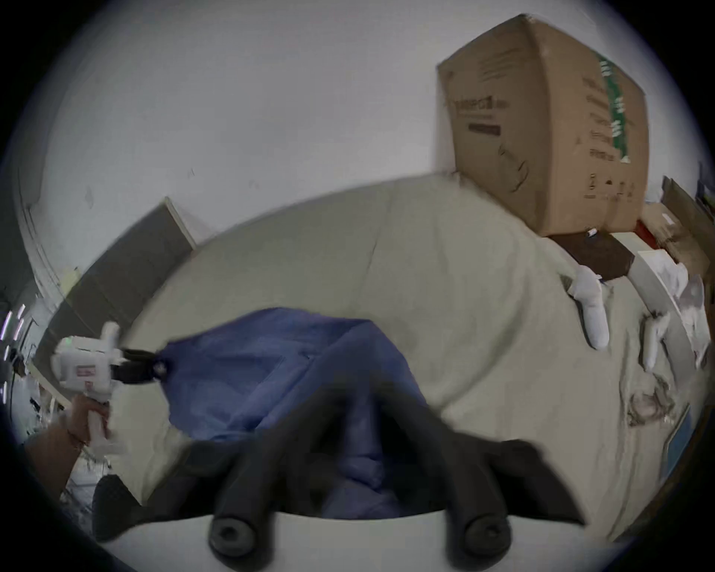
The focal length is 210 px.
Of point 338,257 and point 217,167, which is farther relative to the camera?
point 217,167

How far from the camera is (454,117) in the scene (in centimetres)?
61.9

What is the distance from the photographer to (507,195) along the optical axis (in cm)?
45.7

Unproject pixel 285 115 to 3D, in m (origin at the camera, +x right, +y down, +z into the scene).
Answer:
(-0.298, -0.708, 0.653)

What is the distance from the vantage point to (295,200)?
0.921 m

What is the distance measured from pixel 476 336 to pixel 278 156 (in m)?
0.975

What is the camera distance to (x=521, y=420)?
145 millimetres

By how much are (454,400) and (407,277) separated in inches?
8.09

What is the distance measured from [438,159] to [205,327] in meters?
1.006

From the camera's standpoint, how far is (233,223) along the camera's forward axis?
3.290ft

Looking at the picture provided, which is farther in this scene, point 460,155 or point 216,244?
point 216,244

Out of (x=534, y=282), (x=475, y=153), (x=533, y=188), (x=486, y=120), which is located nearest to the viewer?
(x=534, y=282)

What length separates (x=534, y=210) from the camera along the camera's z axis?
35.4cm

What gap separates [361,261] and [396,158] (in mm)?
636

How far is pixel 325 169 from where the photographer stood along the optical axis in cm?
82.4

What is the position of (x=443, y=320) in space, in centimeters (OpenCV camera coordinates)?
(11.4, 4.5, 26.3)

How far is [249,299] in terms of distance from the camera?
41.2cm

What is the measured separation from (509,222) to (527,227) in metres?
0.047

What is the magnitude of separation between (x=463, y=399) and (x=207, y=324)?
490 millimetres

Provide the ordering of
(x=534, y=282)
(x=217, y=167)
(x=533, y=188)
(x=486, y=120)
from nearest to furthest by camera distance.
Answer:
(x=534, y=282) → (x=533, y=188) → (x=486, y=120) → (x=217, y=167)

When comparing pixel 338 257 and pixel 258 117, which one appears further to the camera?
pixel 258 117

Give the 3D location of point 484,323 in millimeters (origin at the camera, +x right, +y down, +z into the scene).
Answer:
(165, 48, 242)

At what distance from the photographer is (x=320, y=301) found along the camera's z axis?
352mm
